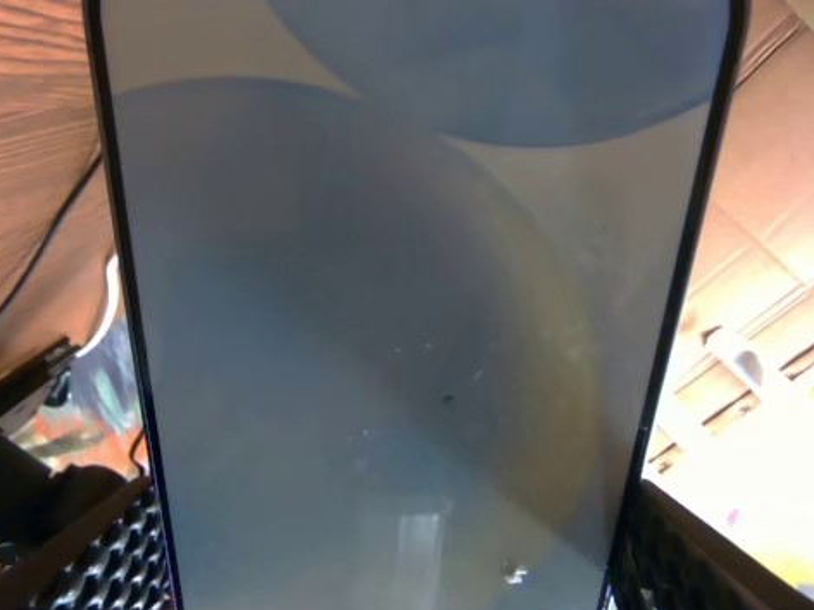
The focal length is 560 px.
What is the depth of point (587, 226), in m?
0.07
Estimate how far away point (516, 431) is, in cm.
8.0
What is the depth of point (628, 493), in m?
0.08
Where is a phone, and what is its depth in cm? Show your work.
Position in the image: (411, 169)
Edges: (128, 310), (678, 310)
Apparent size = 678 - 128 = 550 px
Physical size ≈ 7.4 cm
Distance from the camera = focal length × physical size / apparent size = 560 × 7.4 / 550 = 7.5 cm
